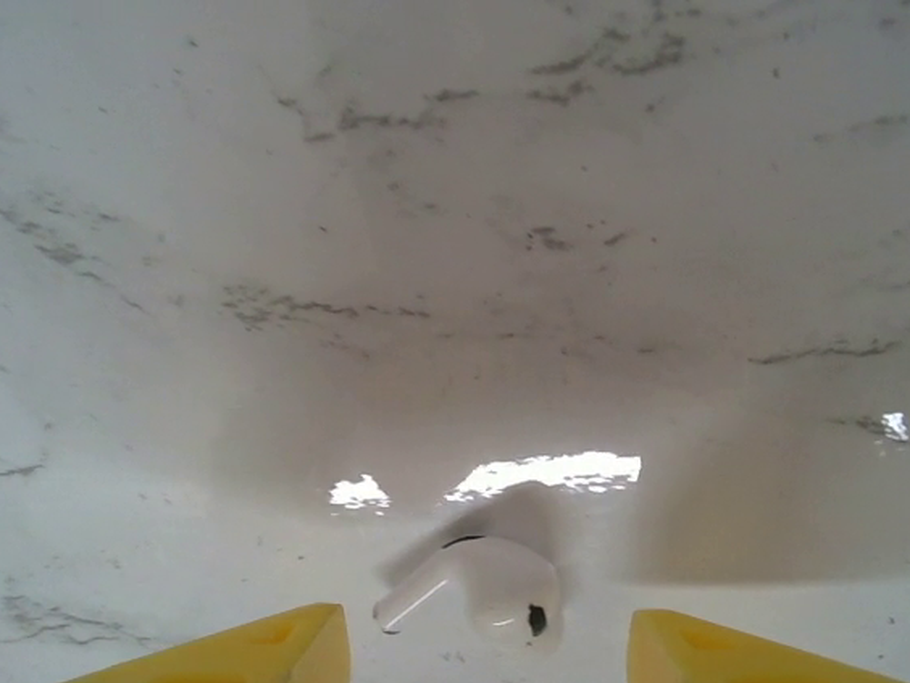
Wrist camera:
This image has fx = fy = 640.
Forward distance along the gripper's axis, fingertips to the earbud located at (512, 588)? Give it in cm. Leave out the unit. 0.9
